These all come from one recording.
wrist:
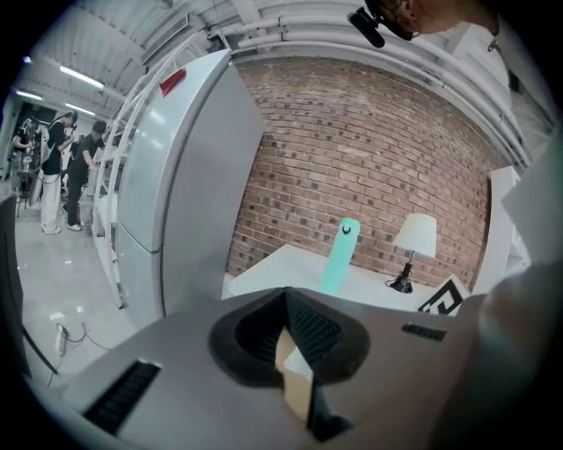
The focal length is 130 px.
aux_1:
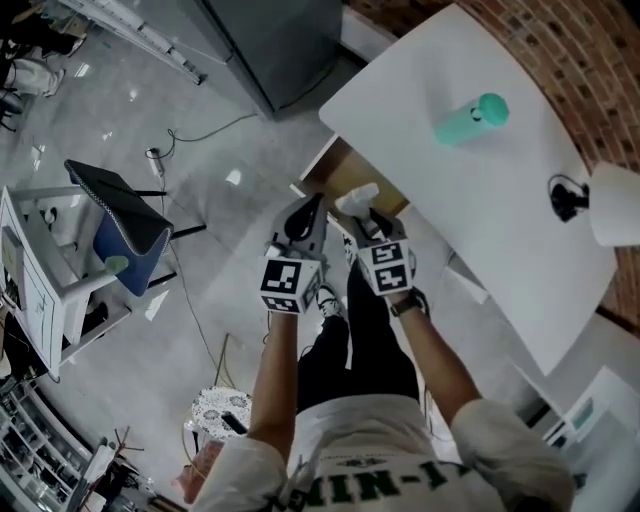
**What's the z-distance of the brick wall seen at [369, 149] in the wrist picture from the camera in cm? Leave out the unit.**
70.2

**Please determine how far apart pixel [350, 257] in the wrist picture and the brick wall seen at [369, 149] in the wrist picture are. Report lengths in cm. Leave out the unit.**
76.5

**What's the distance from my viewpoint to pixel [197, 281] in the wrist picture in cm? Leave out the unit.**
59.5

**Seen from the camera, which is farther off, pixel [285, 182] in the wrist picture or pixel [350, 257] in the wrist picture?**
pixel [285, 182] in the wrist picture

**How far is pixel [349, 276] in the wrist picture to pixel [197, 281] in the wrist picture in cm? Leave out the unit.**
75.2

